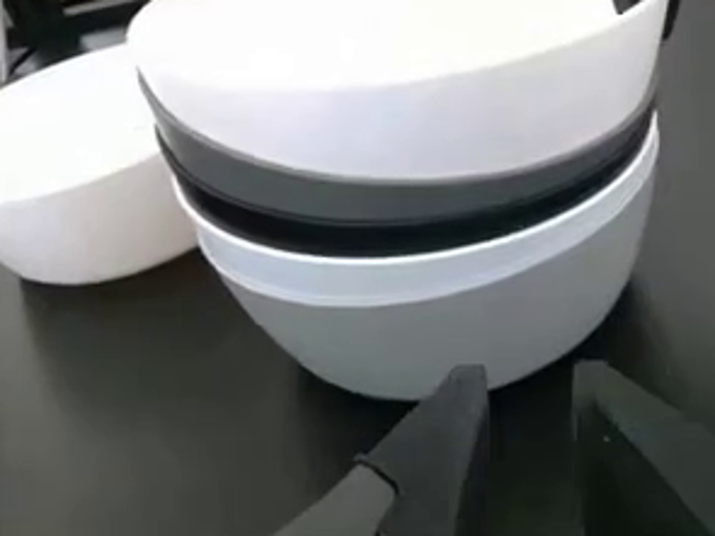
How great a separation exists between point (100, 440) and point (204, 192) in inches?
4.63

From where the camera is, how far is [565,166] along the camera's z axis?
186 mm

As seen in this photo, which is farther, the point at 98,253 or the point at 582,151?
the point at 98,253

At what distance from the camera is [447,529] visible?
0.206 feet

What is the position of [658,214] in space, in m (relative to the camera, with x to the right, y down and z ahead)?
(0.117, -0.021, 0.297)

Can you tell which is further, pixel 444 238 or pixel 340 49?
pixel 340 49

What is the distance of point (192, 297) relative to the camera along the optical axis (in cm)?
33.7

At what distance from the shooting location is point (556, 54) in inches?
6.59

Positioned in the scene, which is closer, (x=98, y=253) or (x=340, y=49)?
(x=340, y=49)

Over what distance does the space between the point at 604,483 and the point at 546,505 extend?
0.136 m

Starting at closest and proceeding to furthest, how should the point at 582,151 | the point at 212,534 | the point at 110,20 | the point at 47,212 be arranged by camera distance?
the point at 582,151, the point at 212,534, the point at 47,212, the point at 110,20

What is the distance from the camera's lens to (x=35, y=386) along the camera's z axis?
320mm

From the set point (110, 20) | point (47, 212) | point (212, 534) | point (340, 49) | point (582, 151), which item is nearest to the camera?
point (582, 151)

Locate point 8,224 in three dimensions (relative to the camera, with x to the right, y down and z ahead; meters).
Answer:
(-0.133, -0.017, 0.324)

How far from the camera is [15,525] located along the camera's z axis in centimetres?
26.7

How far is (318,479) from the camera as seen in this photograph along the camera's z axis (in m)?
0.246

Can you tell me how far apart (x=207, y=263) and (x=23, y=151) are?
124mm

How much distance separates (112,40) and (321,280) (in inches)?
20.42

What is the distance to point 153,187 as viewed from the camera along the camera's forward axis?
1.067 ft

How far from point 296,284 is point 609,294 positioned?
0.317 feet

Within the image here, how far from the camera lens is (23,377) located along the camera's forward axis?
1.073 ft

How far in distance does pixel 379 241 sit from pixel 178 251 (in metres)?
0.177

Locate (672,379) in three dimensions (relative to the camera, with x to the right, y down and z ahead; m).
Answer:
(0.097, 0.035, 0.234)
